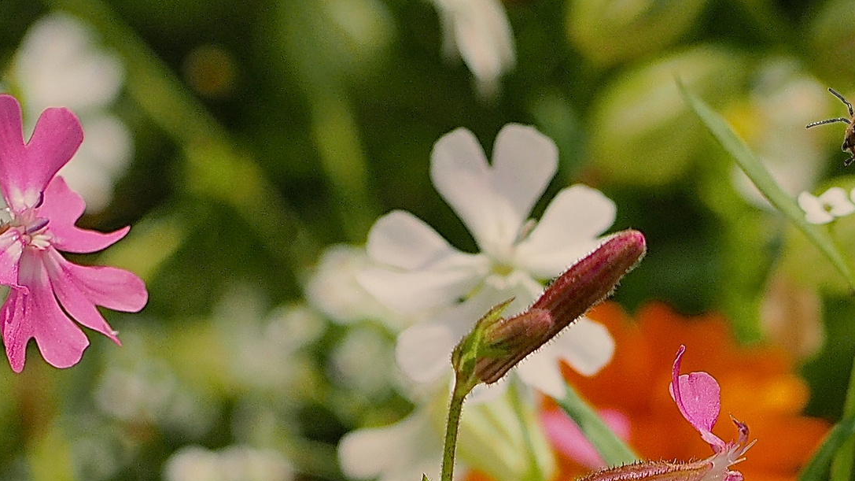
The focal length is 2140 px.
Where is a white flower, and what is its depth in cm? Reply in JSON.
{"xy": [496, 260], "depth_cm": 16.5}
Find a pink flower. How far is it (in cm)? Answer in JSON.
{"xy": [42, 241], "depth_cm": 13.6}
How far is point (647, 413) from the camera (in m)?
0.221
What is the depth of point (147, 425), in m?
0.245
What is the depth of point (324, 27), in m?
0.244
